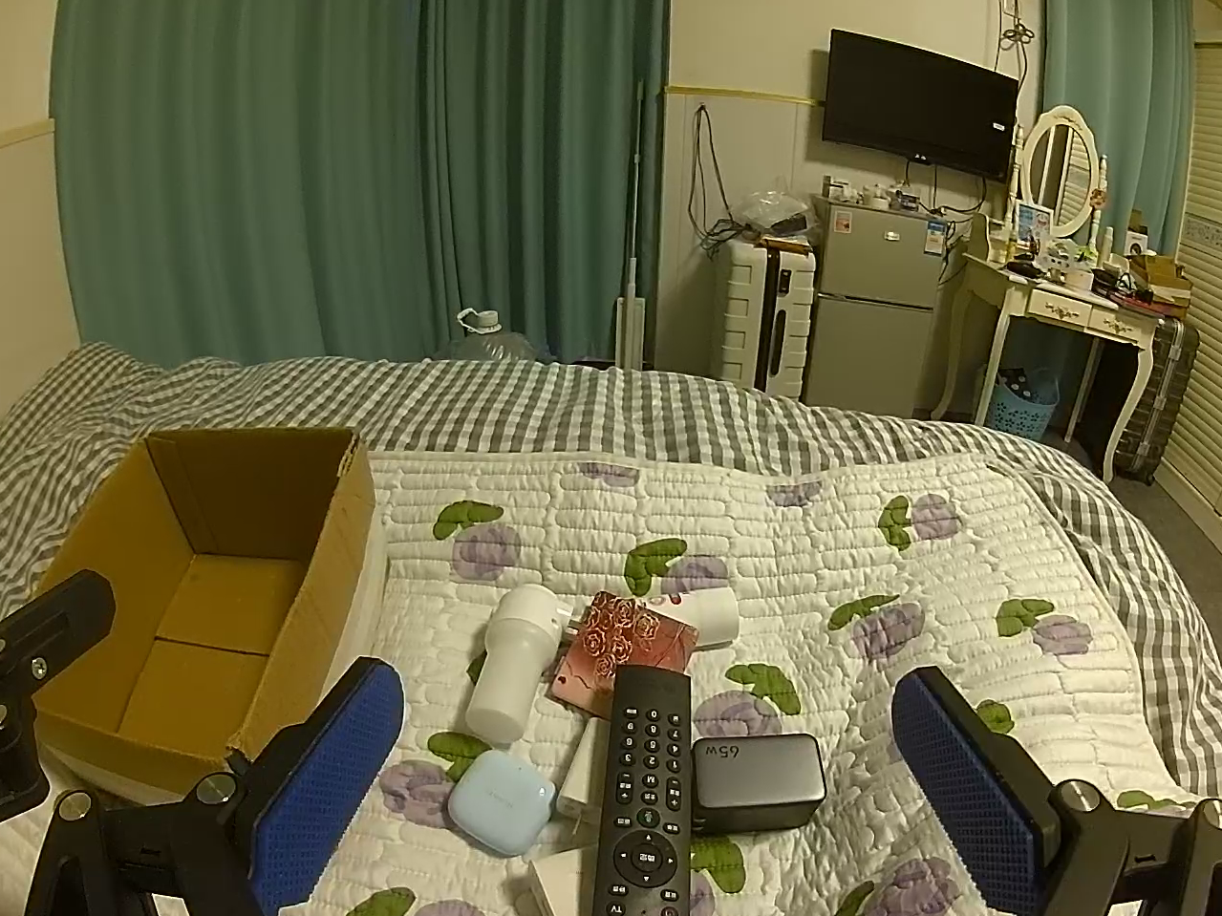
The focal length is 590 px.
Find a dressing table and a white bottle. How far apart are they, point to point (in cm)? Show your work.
Dressing table: at (1062, 303), depth ≈ 146.4 cm
White bottle: at (513, 661), depth ≈ 29.9 cm
Offset across the image ≈ 154.6 cm
Depth offset = 146.4 - 29.9 = 116.5 cm
Distance = √(offset across the image² + depth offset²) = √(154.6² + 116.5²) = 193.6 cm
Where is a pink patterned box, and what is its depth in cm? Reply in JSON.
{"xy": [628, 647], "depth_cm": 32.3}
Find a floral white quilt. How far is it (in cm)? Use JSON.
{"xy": [890, 618], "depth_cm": 33.9}
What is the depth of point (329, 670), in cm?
23.5
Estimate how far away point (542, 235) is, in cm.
203.4
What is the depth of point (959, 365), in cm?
193.6
